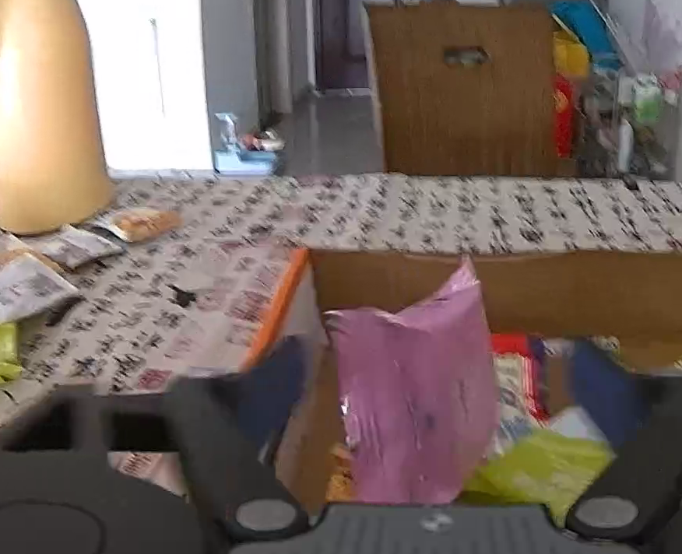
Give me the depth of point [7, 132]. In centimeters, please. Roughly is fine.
I'd estimate 49 cm.
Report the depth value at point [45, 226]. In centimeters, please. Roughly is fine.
Approximately 53 cm.
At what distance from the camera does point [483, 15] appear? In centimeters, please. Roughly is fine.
Close to 105 cm.
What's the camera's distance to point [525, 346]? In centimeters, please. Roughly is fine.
Roughly 30 cm.
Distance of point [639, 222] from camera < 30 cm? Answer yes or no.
no
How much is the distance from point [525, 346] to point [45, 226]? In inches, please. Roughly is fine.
I get 18 in.
